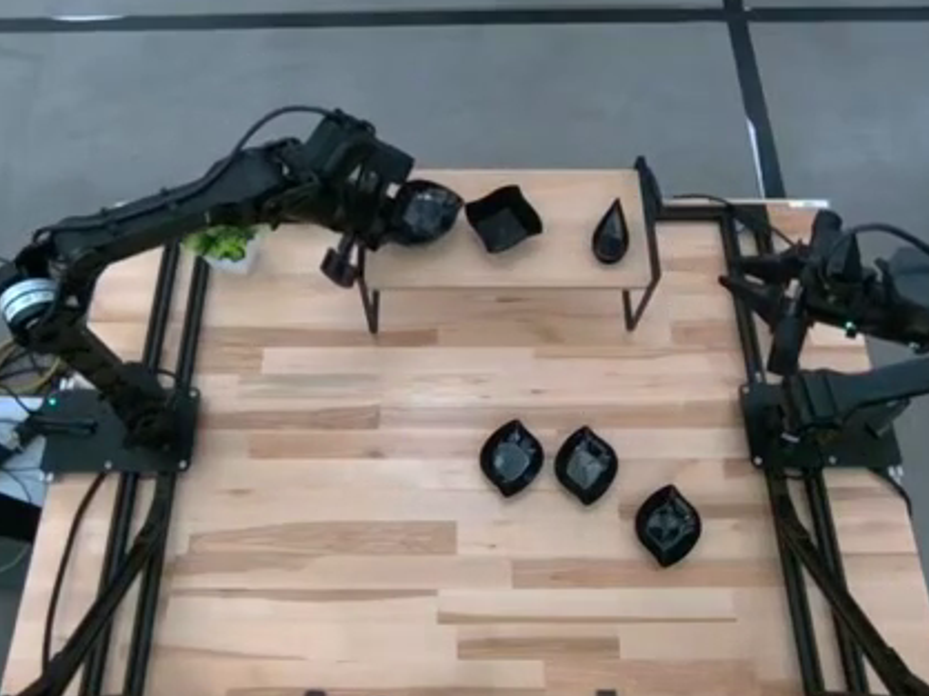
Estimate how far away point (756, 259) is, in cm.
76.3
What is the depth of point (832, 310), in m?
0.706
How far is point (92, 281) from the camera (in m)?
0.690
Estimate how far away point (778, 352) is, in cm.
68.8
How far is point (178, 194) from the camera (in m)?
0.717
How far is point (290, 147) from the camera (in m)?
0.780
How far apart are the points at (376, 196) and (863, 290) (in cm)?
55.3
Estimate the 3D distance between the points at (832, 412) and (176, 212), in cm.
80.0
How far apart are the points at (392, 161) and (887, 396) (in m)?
0.681
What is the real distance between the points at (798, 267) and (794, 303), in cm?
4.2
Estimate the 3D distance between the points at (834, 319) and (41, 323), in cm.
77.5
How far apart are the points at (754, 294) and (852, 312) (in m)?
0.092
